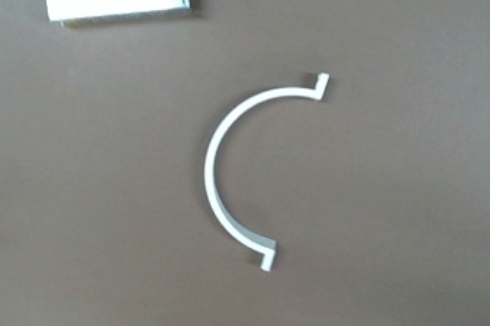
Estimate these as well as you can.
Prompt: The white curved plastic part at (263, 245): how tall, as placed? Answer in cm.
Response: ~2.6 centimeters.

